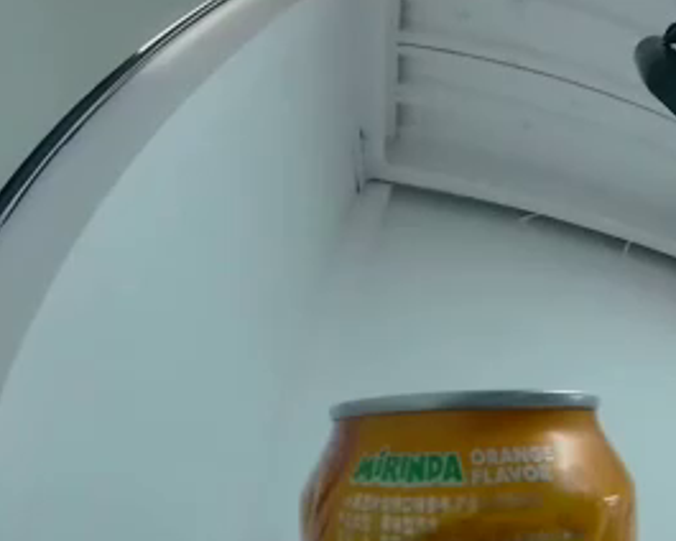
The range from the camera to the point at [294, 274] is 1.5 metres.
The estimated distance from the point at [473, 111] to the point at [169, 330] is 1.6 metres.
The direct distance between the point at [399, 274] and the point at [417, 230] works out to 0.3 metres.
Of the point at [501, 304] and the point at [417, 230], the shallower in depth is the point at [501, 304].
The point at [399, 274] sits 1.8 metres from the camera.
